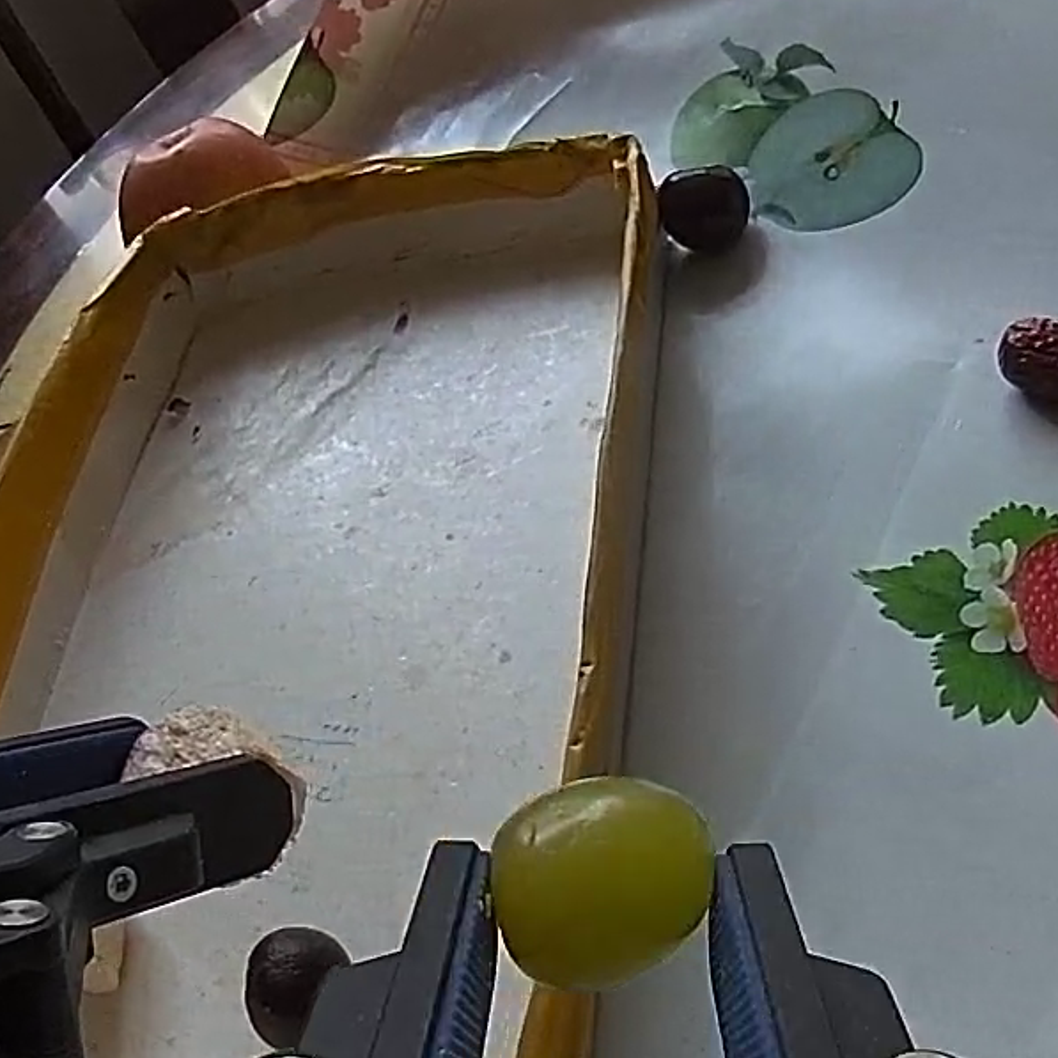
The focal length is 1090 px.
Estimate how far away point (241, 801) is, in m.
0.161
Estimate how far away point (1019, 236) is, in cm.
28.8
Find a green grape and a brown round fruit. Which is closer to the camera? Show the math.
Green grape: at (599, 874), depth ≈ 11.4 cm
Brown round fruit: at (284, 970), depth ≈ 21.1 cm
Comparison: 11.4 < 21.1
Answer: green grape
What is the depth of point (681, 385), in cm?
30.1
